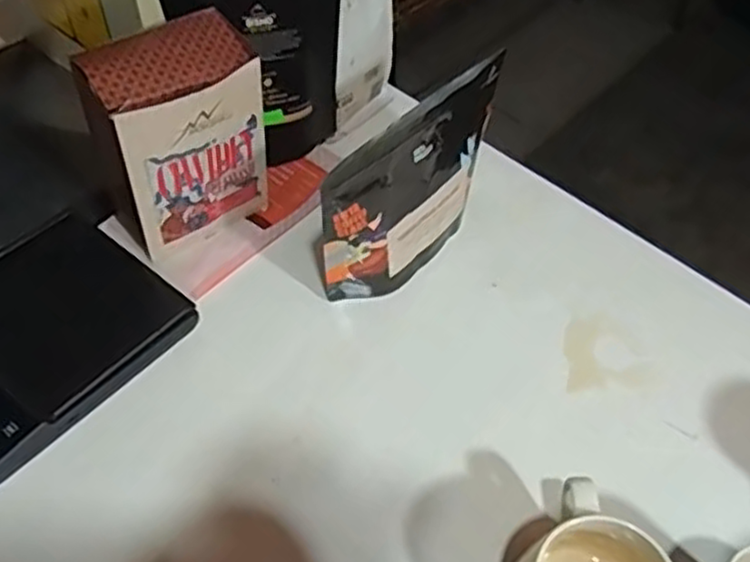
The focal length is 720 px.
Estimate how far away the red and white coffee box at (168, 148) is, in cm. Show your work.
Edges: (152, 27), (220, 229)
Actual size ≈ 16.0 cm
Size in the image = √((220 − 152)² + (229 − 27)²) = 213 px
Distance = focal length × actual size ÷ size in the image = 720 × 16.0 ÷ 213 = 54.1 cm
